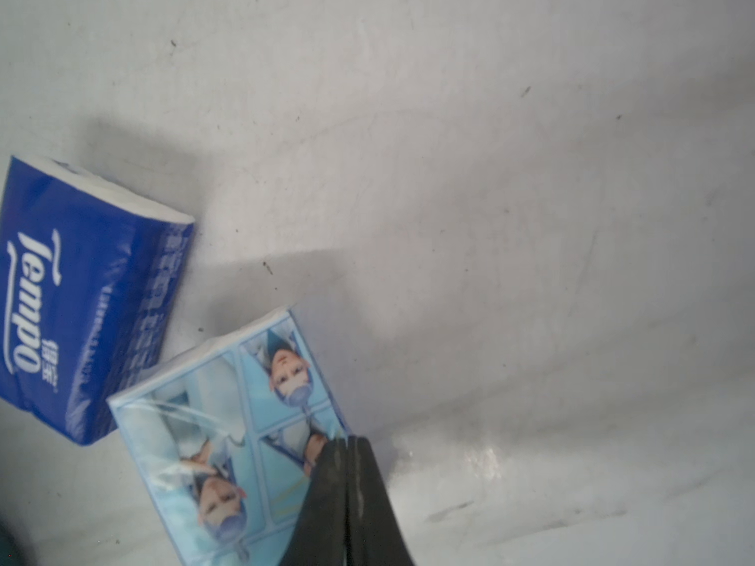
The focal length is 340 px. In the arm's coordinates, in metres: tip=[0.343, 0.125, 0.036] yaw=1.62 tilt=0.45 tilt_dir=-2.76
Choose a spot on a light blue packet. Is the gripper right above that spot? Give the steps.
Light blue packet: at (217, 433)
Spot straight below the gripper: (357, 419)
Offset right in the picture ≈ -0.029 m
Offset up in the picture ≈ 0.012 m, after correcting for the viewing angle (in raw pixels, the point is below the landing spot)
Picture right, in the arm's axes = (cos(yaw), sin(yaw)) = (cos(1.62), sin(1.62)) = (-0.049, 0.999)
Picture up, in the arm's axes = (-sin(yaw), cos(yaw)) = (-0.999, -0.049)
Move = offset right * picture right + offset up * picture up = -0.029 * (-0.049, 0.999) + 0.012 * (-0.999, -0.049) = (-0.011, -0.030) m
New position = tip + move = (0.343, 0.125) + (-0.011, -0.030) = (0.332, 0.095) m
Distance to move = sqrt((-0.011)^2 + (-0.030)^2) = 0.032 m
Lined up (within 0.02 m)? 0.032 >= 0.02, so no
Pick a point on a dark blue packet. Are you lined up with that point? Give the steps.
Dark blue packet: at (76, 298)
Spot straight below the gripper: (357, 419)
Offset right in the picture ≈ -0.080 m
Offset up in the picture ≈ 0.041 m
Picture right, in the arm's axes = (cos(yaw), sin(yaw)) = (cos(1.62), sin(1.62)) = (-0.049, 0.999)
Picture up, in the arm's axes = (-sin(yaw), cos(yaw)) = (-0.999, -0.049)
Move = offset right * picture right + offset up * picture up = -0.080 * (-0.049, 0.999) + 0.041 * (-0.999, -0.049) = (-0.037, -0.082) m
New position = tip + move = (0.343, 0.125) + (-0.037, -0.082) = (0.306, 0.043) m
Distance to move = sqrt((-0.037)^2 + (-0.082)^2) = 0.090 m
Lined up (within 0.02 m)? 0.090 >= 0.02, so no
